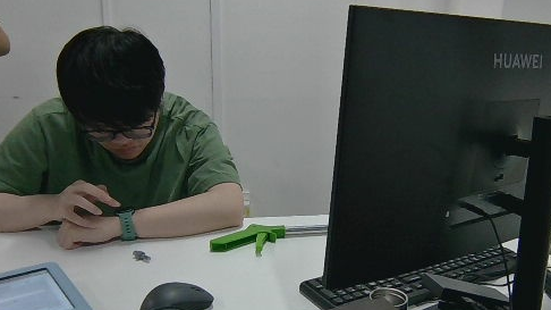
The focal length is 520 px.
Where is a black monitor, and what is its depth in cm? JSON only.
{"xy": [454, 151], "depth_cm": 64.6}
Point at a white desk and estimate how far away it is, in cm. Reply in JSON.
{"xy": [239, 287], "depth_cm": 89.1}
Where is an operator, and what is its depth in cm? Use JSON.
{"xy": [113, 151], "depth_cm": 111.5}
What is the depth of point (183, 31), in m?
2.186
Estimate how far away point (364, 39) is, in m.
0.519
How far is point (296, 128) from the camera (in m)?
2.430
